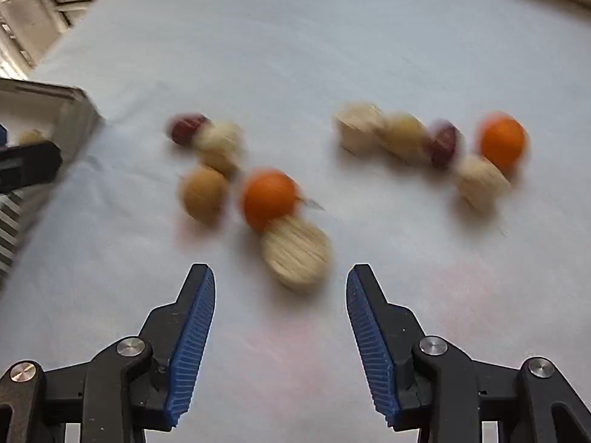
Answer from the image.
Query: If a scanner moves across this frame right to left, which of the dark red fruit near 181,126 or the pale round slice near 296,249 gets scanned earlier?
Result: the pale round slice
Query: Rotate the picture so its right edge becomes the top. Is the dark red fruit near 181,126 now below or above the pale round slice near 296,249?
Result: below
